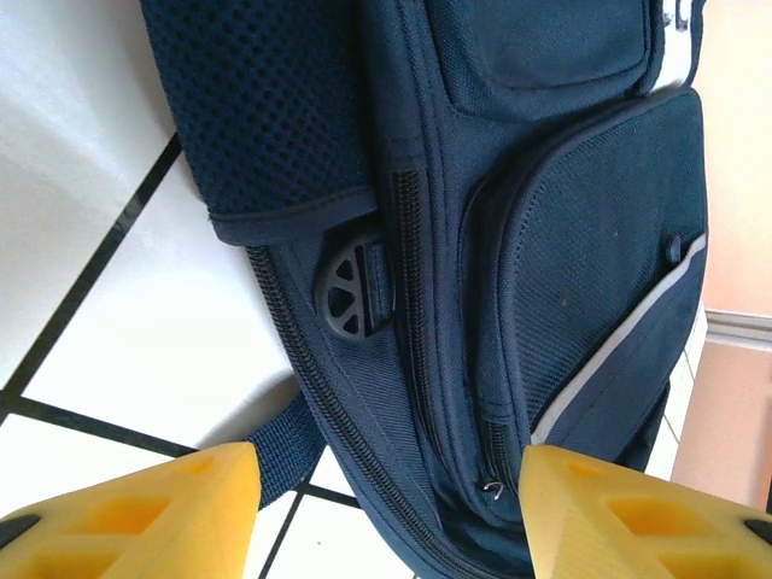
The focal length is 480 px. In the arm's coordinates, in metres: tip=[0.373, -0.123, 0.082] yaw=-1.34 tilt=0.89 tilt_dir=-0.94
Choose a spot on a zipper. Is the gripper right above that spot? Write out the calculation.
Zipper: pixel (317, 389)
Spot straight below the gripper: (207, 383)
Gap right in the picture ≈ 0.014 m
Gap up in the picture ≈ 0.003 m
Picture right, in the arm's axes = (cos(yaw), sin(yaw)) = (cos(-1.34), sin(-1.34)) = (0.229, -0.973)
Picture up, in the arm's axes = (-sin(yaw), cos(yaw)) = (0.973, 0.229)
Move = gap right × picture right + gap up × picture up = 0.014 × (0.229, -0.973) + 0.003 × (0.973, 0.229) = (0.006, -0.013) m
Target = tip + move = (0.373, -0.123) + (0.006, -0.013) = (0.379, -0.136) m
Distance to move = √(0.006² + (-0.013)²) = 0.014 m
Lined up (within 0.02 m)? 0.014 < 0.02, so yes
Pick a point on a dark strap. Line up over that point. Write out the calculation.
Dark strap: pixel (291, 443)
Spot straight below the gripper: (207, 383)
Gap right in the picture ≈ 0.026 m
Gap up in the picture ≈ -0.027 m
Picture right, in the arm's axes = (cos(yaw), sin(yaw)) = (cos(-1.34), sin(-1.34)) = (0.229, -0.973)
Picture up, in the arm's axes = (-sin(yaw), cos(yaw)) = (0.973, 0.229)
Move = gap right × picture right + gap up × picture up = 0.026 × (0.229, -0.973) + (-0.027) × (0.973, 0.229) = (-0.020, -0.031) m
Target = tip + move = (0.373, -0.123) + (-0.020, -0.031) = (0.353, -0.154) m
Distance to move = √((-0.020)² + (-0.031)²) = 0.037 m
Lined up to begin with (within 0.02 m)? 0.037 ≥ 0.02, so no
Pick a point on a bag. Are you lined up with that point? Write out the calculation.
Bag: pixel (556, 196)
Spot straight below the gripper: (207, 383)
Gap right in the picture ≈ 0.099 m
Gap up in the picture ≈ 0.056 m
Picture right, in the arm's axes = (cos(yaw), sin(yaw)) = (cos(-1.34), sin(-1.34)) = (0.229, -0.973)
Picture up, in the arm's axes = (-sin(yaw), cos(yaw)) = (0.973, 0.229)
Move = gap right × picture right + gap up × picture up = 0.099 × (0.229, -0.973) + 0.056 × (0.973, 0.229) = (0.077, -0.084) m
Target = tip + move = (0.373, -0.123) + (0.077, -0.084) = (0.450, -0.207) m
Distance to move = √(0.077² + (-0.084)²) = 0.114 m
Lined up (within 0.02 m)? 0.114 ≥ 0.02, so no
